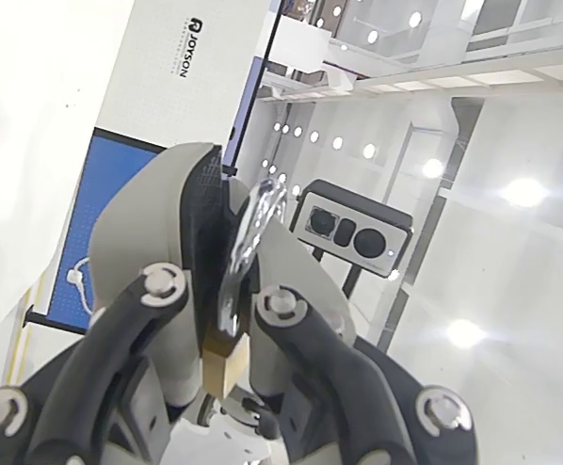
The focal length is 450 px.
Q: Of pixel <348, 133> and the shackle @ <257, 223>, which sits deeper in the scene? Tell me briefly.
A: Pixel <348, 133> sits farther back.
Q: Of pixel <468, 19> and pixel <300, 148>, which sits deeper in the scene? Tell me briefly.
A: Pixel <300, 148> sits farther back.
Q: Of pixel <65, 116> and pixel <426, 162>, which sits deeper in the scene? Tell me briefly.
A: Pixel <426, 162> sits farther back.
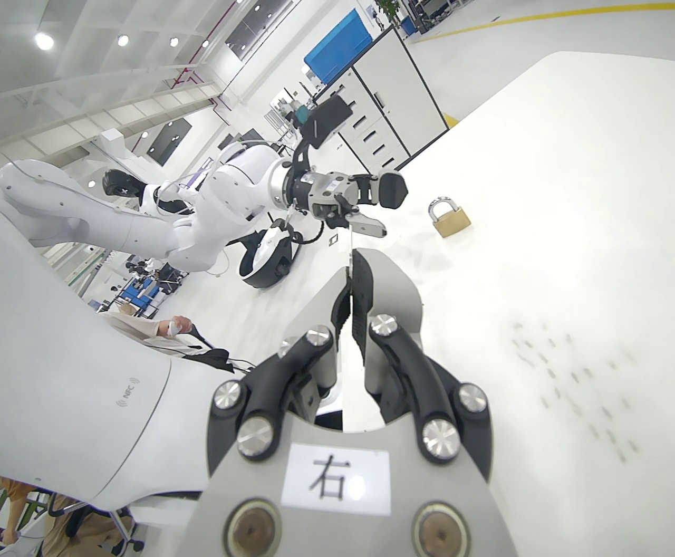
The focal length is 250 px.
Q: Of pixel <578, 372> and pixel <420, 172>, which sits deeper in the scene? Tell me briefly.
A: Pixel <420, 172> sits farther back.
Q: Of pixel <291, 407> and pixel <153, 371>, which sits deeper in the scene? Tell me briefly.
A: Pixel <153, 371> sits farther back.
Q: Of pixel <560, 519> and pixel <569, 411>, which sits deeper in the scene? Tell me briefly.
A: Pixel <569, 411> sits farther back.
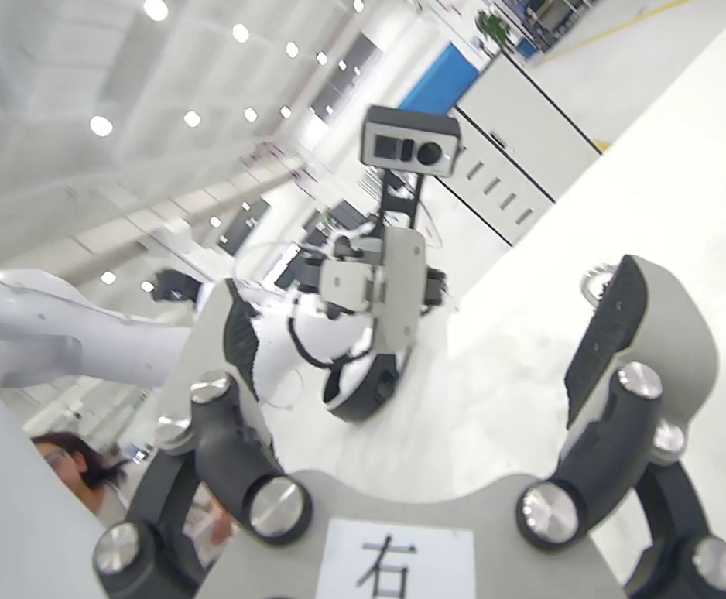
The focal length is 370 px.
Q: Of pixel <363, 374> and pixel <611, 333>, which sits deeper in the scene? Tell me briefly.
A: Pixel <363, 374> sits farther back.
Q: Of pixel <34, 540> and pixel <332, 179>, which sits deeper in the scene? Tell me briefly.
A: Pixel <332, 179> sits farther back.
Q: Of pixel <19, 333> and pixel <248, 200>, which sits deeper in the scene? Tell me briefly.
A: Pixel <248, 200> sits farther back.
